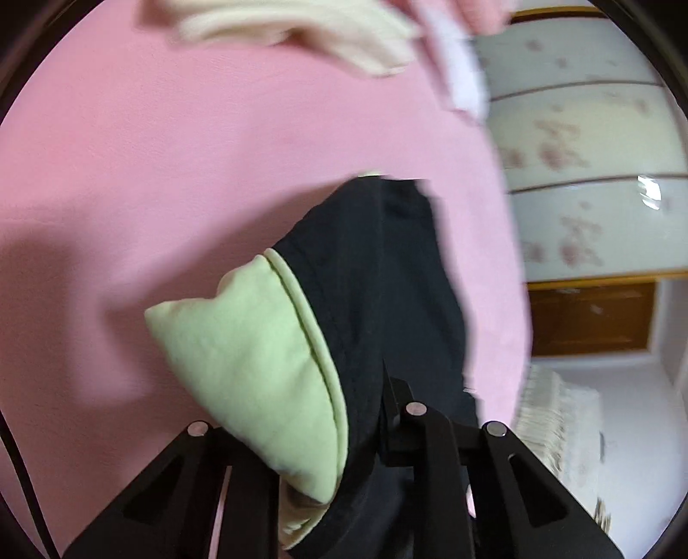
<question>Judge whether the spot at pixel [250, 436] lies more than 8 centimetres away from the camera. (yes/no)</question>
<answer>no</answer>
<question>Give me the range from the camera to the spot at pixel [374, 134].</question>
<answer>The spot at pixel [374, 134] sits about 19.0 centimetres away.</answer>
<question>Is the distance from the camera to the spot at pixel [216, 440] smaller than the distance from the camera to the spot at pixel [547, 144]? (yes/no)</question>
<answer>yes</answer>
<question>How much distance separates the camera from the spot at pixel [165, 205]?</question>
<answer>The spot at pixel [165, 205] sits about 8.2 centimetres away.</answer>
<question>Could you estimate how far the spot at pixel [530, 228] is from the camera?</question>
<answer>I'd estimate 143.3 centimetres.</answer>
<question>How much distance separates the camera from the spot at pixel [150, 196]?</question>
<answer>It's roughly 7.7 centimetres from the lens.</answer>
